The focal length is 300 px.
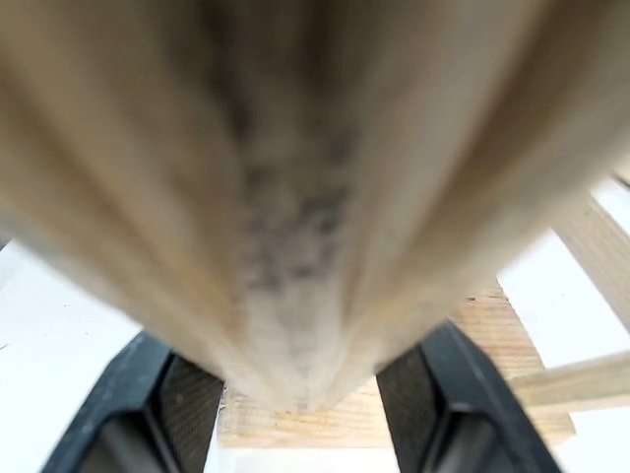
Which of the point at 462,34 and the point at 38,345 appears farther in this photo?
the point at 38,345

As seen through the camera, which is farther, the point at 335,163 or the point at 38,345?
the point at 38,345

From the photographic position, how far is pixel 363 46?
3.5 cm

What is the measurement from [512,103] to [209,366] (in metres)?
0.077

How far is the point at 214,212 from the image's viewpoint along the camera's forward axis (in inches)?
1.85

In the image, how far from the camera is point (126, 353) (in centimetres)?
6.5

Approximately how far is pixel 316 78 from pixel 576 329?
33.0 cm

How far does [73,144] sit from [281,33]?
0.032m

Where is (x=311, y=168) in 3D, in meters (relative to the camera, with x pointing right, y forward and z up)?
(0.001, 0.043, 0.012)

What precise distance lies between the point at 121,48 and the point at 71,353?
0.783ft

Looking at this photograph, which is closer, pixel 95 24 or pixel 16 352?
pixel 95 24

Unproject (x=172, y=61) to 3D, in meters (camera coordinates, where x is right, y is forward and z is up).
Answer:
(-0.016, 0.036, 0.023)

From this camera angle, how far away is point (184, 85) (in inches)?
1.48

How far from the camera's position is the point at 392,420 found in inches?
3.11

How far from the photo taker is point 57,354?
204 millimetres

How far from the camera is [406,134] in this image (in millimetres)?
41

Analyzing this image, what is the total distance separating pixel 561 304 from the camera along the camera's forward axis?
0.893ft

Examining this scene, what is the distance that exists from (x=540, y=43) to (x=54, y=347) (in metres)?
0.281

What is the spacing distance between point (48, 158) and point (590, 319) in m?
0.372

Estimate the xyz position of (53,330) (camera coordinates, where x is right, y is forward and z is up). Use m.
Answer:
(-0.182, 0.214, -0.055)

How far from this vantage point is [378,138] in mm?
41
